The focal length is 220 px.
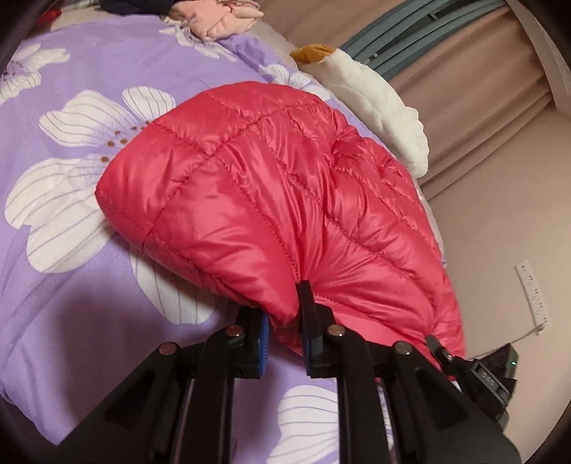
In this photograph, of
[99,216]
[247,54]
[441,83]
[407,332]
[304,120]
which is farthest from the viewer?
[441,83]

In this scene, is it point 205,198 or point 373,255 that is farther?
point 373,255

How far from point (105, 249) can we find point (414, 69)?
152.4 centimetres

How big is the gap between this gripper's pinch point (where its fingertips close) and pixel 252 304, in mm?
37

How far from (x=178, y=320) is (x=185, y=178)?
2.99 inches

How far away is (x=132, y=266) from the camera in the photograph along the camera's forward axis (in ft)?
0.33

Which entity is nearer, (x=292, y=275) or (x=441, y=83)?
(x=292, y=275)

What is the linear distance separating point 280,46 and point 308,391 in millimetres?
1000

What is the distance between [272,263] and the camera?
104 mm

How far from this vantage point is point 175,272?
10.3 cm

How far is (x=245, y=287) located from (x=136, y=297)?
0.06 m

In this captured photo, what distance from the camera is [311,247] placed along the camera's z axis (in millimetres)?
131

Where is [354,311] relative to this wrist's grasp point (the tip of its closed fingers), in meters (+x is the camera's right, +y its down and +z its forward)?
(0.047, 0.016, 0.006)

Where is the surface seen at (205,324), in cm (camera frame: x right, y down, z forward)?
(-4.6, 5.2, 11.5)

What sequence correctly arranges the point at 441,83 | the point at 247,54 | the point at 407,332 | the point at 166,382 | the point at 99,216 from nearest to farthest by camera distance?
the point at 166,382 → the point at 99,216 → the point at 407,332 → the point at 247,54 → the point at 441,83

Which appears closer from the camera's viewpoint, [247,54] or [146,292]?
[146,292]

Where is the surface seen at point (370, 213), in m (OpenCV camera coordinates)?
(0.062, -0.015, 0.153)

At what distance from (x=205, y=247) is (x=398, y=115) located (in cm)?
71.1

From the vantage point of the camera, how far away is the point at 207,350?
0.214ft

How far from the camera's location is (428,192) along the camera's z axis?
1429mm

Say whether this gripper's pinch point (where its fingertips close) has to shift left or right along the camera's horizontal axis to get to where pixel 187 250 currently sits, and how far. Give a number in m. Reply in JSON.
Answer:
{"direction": "left", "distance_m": 0.044}

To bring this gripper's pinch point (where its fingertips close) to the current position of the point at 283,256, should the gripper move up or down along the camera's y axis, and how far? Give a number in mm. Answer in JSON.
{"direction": "up", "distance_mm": 23}

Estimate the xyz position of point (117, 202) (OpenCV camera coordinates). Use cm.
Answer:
(-8.3, -1.6, 8.5)

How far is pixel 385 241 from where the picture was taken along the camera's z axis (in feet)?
0.49

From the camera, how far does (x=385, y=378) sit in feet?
0.21

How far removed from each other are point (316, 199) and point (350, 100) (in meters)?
0.59

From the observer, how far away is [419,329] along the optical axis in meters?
0.14
